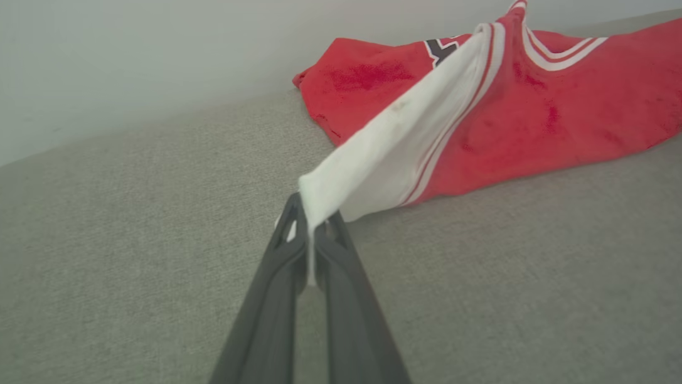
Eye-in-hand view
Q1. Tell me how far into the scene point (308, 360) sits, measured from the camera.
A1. 6.0 in

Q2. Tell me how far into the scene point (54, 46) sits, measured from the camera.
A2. 13.7 in

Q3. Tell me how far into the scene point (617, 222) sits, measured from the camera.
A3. 7.8 in

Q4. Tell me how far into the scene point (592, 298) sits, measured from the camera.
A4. 6.7 in

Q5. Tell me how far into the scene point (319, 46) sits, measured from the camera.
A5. 18.0 in

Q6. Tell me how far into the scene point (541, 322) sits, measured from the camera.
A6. 6.4 in

